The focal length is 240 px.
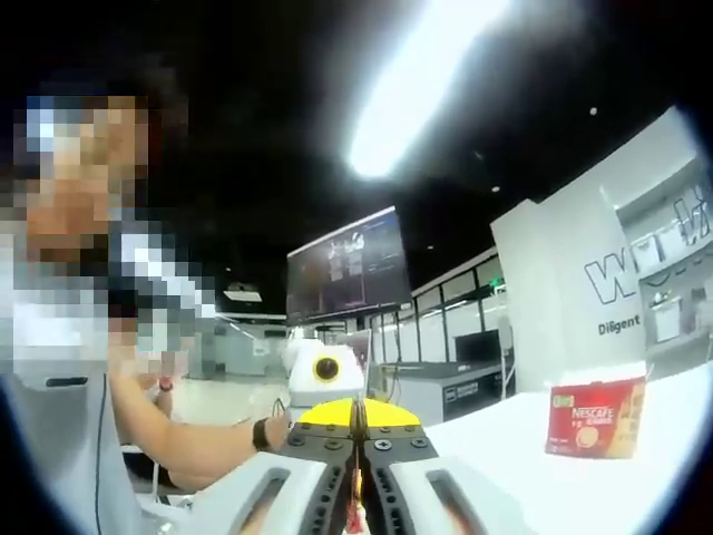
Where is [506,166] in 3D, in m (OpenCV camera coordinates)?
(1.491, -1.230, 1.793)

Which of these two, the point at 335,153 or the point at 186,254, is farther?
the point at 186,254

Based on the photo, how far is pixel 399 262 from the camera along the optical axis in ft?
2.38

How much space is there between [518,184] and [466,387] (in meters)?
2.29

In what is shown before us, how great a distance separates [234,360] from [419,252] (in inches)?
172.39

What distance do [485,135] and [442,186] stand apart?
30.44 inches

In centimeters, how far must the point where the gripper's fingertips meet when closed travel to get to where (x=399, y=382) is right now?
286.9

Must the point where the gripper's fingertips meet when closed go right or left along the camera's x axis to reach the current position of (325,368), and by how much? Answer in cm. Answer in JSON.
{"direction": "left", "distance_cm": 4.2}

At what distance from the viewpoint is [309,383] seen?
212 mm

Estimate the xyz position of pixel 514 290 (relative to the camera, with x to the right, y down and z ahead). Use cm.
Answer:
(187.1, 1.8, 238.9)

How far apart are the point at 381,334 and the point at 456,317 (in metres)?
2.43

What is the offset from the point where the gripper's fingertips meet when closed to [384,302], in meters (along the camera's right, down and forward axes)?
(0.073, -0.012, 0.610)

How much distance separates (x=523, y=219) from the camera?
88.80 inches

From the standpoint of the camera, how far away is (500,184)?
2.05m

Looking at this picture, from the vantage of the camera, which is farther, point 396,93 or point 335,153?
point 335,153

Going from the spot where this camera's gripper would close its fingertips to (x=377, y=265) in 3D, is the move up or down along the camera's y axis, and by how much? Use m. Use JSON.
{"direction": "up", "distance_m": 0.131}

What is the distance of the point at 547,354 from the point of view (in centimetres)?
185.8

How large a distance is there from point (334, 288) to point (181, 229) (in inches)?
116.94

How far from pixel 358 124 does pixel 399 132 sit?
1.156ft

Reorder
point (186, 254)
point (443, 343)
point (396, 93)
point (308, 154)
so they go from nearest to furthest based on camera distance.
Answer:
point (396, 93)
point (308, 154)
point (186, 254)
point (443, 343)

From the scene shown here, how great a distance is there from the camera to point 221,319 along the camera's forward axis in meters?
4.71

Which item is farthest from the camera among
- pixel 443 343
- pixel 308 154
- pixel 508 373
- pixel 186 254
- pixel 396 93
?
pixel 443 343

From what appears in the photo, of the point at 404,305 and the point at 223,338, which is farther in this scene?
the point at 223,338

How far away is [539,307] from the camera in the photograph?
2030 mm

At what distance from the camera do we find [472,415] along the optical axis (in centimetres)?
76.2

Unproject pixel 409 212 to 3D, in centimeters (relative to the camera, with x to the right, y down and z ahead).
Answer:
(60.6, -90.2, 264.1)

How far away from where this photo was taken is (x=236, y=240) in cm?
293.5
